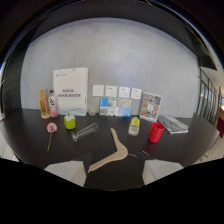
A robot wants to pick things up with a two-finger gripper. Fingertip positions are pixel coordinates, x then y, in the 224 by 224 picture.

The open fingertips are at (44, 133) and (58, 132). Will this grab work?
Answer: No

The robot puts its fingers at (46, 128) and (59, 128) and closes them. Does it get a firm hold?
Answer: Yes

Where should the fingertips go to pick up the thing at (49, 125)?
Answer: [[46, 129], [58, 128]]

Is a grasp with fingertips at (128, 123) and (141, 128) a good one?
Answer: Yes

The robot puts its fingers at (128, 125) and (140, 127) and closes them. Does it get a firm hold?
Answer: Yes

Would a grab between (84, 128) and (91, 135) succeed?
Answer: Yes

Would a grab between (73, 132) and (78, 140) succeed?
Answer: No

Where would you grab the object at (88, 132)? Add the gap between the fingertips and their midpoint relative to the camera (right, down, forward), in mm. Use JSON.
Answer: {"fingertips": [[78, 131], [86, 138]], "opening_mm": 82, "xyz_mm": [-152, 112, 411]}

